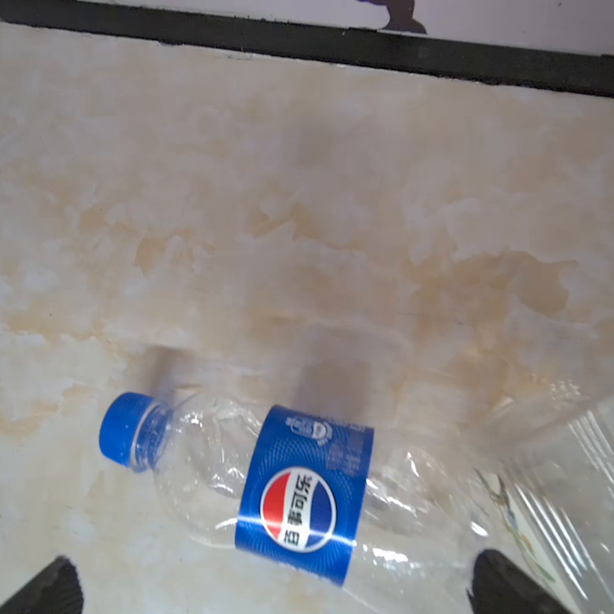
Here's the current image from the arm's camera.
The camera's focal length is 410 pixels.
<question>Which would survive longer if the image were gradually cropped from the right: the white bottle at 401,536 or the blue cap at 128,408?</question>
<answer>the blue cap</answer>
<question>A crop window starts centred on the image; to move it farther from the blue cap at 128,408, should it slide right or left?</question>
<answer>right</answer>
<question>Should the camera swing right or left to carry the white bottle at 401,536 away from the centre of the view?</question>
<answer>left</answer>
